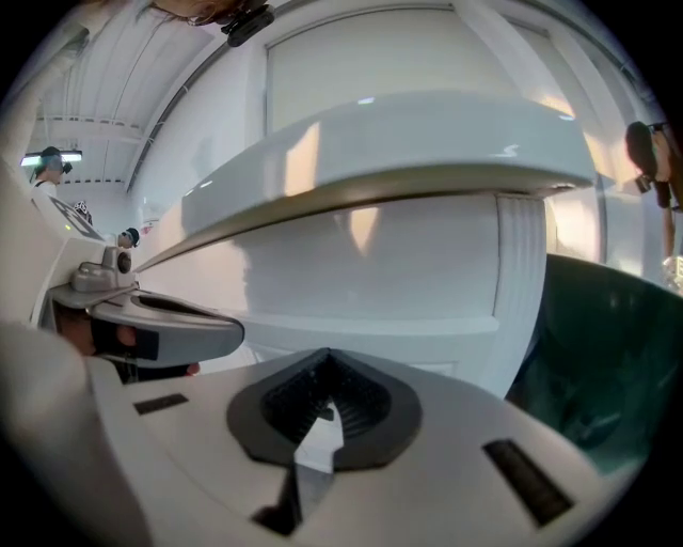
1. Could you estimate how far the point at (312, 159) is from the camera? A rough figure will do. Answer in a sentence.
The z-distance from the camera to the point at (312, 159) is 7 cm.
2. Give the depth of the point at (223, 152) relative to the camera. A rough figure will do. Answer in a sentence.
Along the camera's viewing axis, the point at (223, 152) is 69 cm out.
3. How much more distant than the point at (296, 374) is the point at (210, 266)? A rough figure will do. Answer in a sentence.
The distance from the camera to the point at (210, 266) exceeds that to the point at (296, 374) by 10 cm.
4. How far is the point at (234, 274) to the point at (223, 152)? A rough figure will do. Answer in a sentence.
A straight line from the point at (234, 274) to the point at (223, 152) would be 105 cm long.
